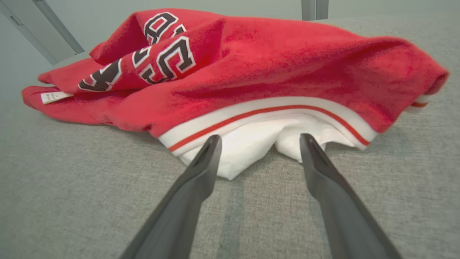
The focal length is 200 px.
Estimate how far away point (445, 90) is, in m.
0.145
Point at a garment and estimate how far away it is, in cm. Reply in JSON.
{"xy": [225, 75], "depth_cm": 11.2}
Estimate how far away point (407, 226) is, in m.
0.097
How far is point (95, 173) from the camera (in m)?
0.162
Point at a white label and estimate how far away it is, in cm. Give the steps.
Pixel: (50, 97)
Edges: (41, 99), (72, 94)
Span in pixels = sqrt((72 - 41)^2 + (99 - 94)^2) = 31 px
Real span ≈ 3.9 cm
Distance = focal length * real span / span in pixels = 200 * 3.9 / 31 = 25.2 cm
